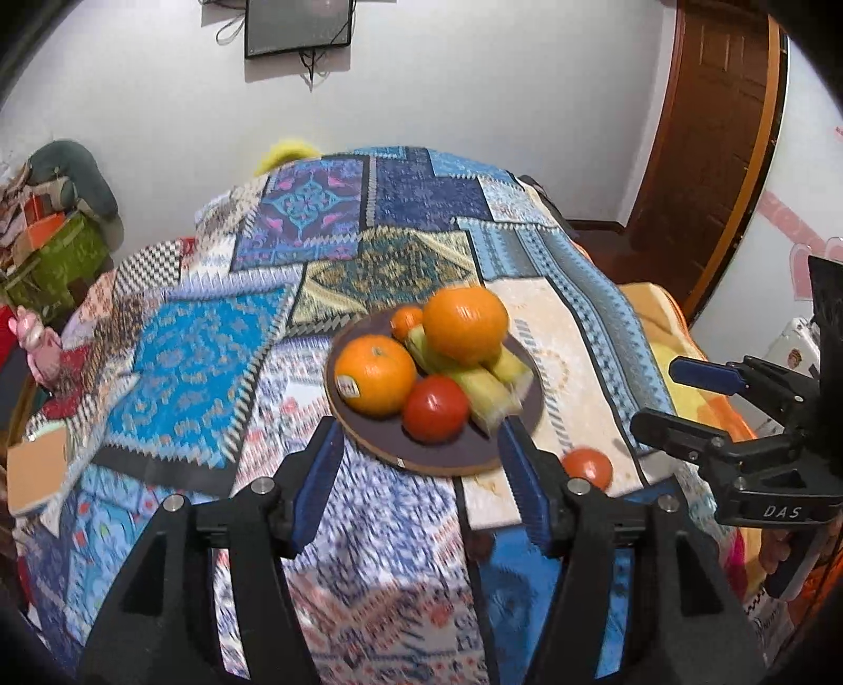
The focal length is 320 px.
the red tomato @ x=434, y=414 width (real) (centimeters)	4.6
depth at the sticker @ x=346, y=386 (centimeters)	22.7
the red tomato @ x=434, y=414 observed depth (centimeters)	21.9
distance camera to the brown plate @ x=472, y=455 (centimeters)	23.0
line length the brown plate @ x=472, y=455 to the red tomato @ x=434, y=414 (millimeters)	47
